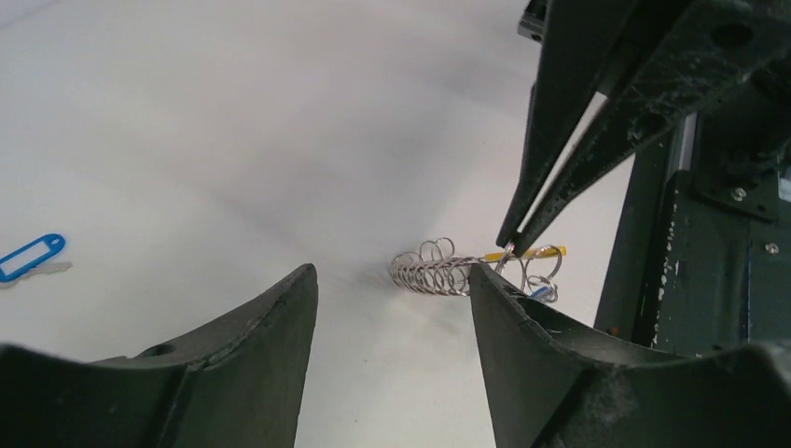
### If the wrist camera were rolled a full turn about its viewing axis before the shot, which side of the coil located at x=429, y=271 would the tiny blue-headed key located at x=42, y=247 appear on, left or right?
Left

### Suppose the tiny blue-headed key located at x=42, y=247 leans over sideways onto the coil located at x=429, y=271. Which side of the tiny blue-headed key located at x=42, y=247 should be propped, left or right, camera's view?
Right

